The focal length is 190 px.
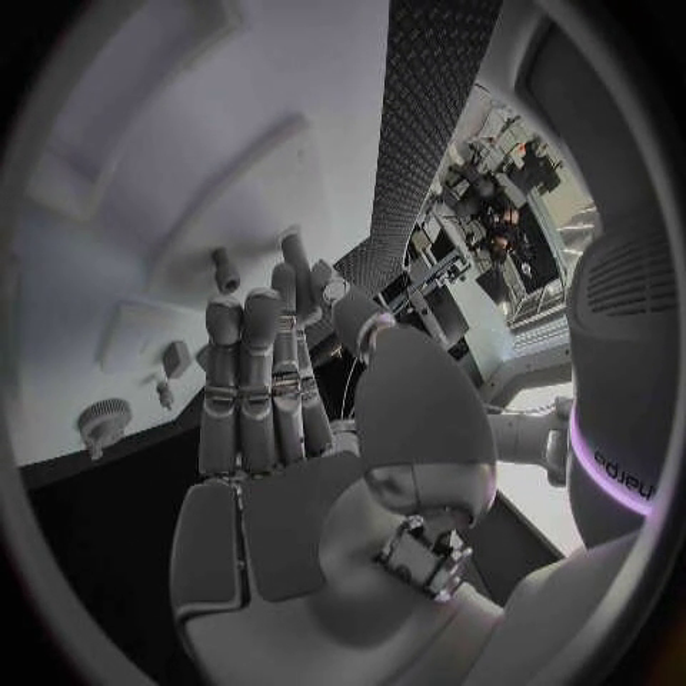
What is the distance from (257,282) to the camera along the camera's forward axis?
0.150 metres

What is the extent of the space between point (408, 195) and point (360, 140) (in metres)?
0.135

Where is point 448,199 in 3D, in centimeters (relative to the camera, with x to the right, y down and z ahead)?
(129.9, -135.1, 181.2)

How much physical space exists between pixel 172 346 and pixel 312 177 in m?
0.144

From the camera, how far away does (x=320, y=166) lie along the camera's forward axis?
9.8 centimetres

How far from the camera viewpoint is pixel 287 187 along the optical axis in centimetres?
9.6

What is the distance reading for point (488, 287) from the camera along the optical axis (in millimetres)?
2449

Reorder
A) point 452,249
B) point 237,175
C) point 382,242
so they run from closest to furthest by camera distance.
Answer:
point 237,175
point 382,242
point 452,249

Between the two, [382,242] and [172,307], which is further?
[382,242]

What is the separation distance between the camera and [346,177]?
120mm

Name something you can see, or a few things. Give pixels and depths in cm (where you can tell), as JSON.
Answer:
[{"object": "gear", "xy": [103, 418]}, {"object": "small peg", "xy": [227, 266], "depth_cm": 9.1}, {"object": "board", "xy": [129, 159]}]

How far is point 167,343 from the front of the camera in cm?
11.7

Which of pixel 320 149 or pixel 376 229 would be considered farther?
pixel 376 229

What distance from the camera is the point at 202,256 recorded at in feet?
0.292

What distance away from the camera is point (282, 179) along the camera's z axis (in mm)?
88

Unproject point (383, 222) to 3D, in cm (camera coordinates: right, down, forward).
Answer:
(6.0, -12.5, 22.9)

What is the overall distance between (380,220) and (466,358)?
387.8 cm

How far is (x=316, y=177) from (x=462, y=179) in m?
2.886
